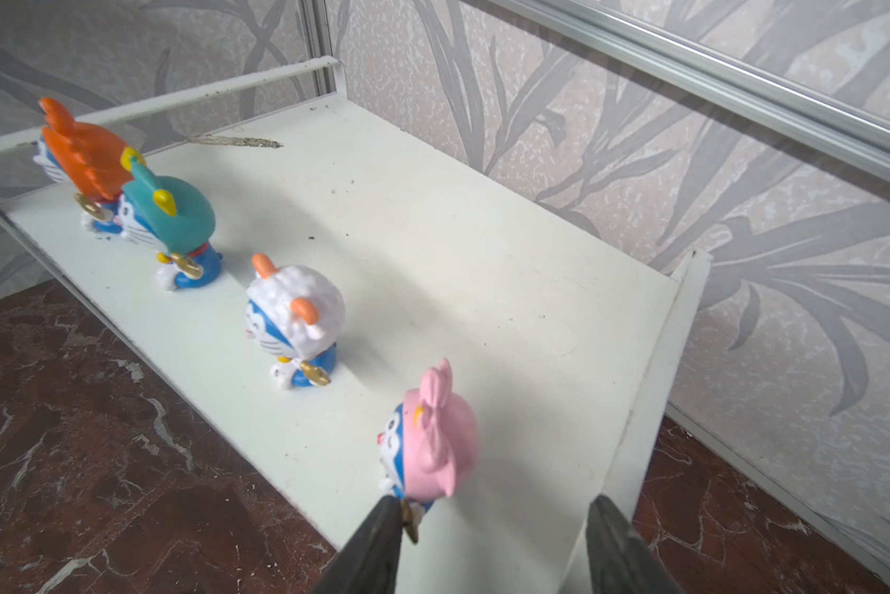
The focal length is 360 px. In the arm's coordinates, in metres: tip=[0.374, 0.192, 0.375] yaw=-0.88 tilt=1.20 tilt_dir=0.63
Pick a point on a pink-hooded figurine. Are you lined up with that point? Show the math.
Pink-hooded figurine: pixel (429, 444)
Where the gripper would land, going straight down: (472, 537)
Gap right in the picture ≈ -0.016 m
Gap up in the picture ≈ 0.009 m
Picture right, in the arm's axes = (cos(yaw), sin(yaw)) = (cos(-0.88), sin(-0.88)) = (0.637, -0.771)
Picture up, in the arm's axes = (-sin(yaw), cos(yaw)) = (0.771, 0.637)
Move = gap right · picture right + gap up · picture up = -0.016 · (0.637, -0.771) + 0.009 · (0.771, 0.637) = (-0.003, 0.018) m
Goal = tip + move = (0.374, 0.192) + (-0.003, 0.018) = (0.371, 0.210) m
Distance to move = √((-0.003)² + 0.018²) = 0.018 m
Lined up (within 0.02 m)? 0.018 < 0.02, so yes
